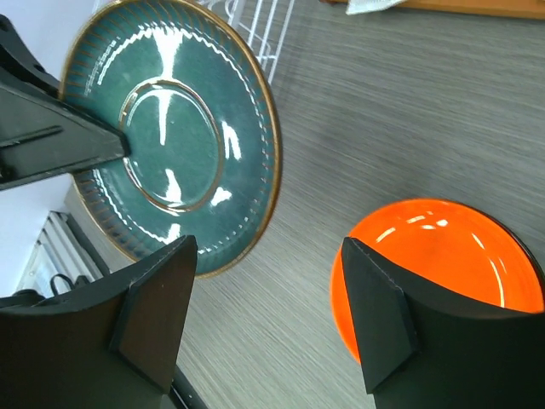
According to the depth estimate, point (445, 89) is 297 mm from the camera.
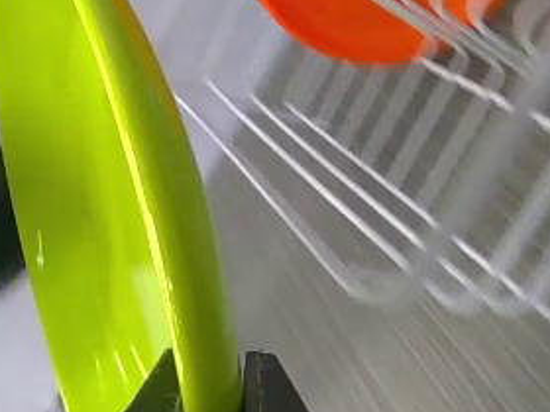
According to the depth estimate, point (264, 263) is 499 mm from the camera.
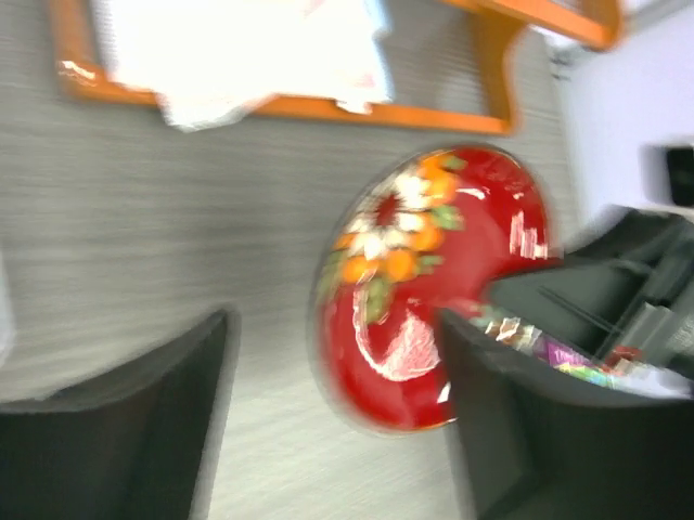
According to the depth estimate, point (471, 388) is 103 mm from the camera.
